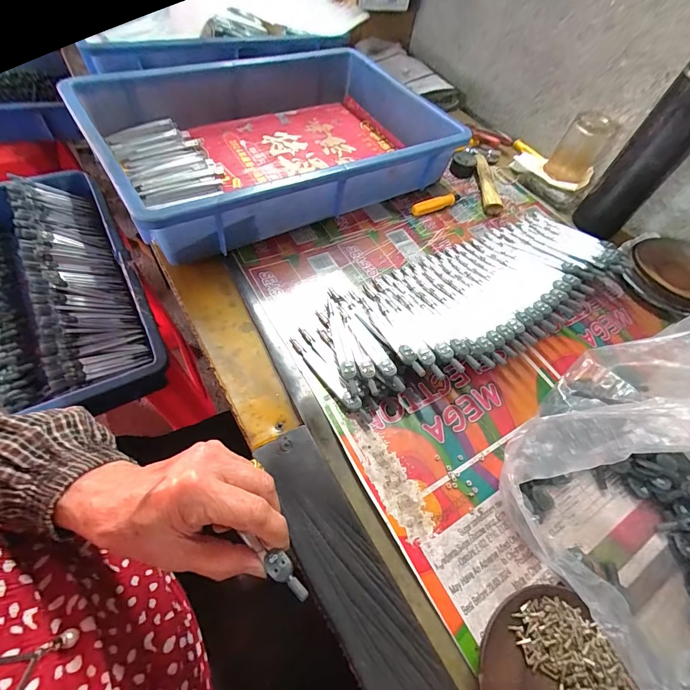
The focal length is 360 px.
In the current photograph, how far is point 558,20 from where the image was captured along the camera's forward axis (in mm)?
505

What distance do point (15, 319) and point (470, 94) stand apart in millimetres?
823

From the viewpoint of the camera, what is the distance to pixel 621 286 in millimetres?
452

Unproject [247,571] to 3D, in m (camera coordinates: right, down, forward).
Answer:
(-0.059, 0.139, 0.217)

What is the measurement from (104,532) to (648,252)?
0.642m

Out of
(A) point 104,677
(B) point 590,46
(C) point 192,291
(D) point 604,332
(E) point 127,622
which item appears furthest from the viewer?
(B) point 590,46

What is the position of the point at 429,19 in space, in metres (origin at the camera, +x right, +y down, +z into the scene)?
(0.158, -0.609, 0.665)

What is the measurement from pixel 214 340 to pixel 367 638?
263 mm

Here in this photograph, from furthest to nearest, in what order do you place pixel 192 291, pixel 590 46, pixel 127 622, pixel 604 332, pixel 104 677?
pixel 590 46 > pixel 604 332 > pixel 192 291 > pixel 127 622 > pixel 104 677

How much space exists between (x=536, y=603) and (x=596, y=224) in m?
0.484

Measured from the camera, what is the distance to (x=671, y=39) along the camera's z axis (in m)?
0.424

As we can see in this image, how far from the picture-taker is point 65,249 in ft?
1.690

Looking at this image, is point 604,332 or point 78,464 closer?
point 78,464

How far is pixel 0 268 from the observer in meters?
0.503

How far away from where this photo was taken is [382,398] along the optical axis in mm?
326

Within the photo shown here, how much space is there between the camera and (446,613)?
0.247m

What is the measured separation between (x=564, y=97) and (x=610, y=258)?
0.967ft

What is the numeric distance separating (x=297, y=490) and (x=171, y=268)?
0.257 metres

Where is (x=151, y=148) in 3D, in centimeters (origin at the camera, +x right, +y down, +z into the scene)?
(-25.8, -26.1, 47.4)

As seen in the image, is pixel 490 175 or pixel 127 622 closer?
pixel 127 622

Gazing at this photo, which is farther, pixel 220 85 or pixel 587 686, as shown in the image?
pixel 220 85

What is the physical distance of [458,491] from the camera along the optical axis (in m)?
0.294

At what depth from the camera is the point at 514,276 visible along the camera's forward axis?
1.338 ft
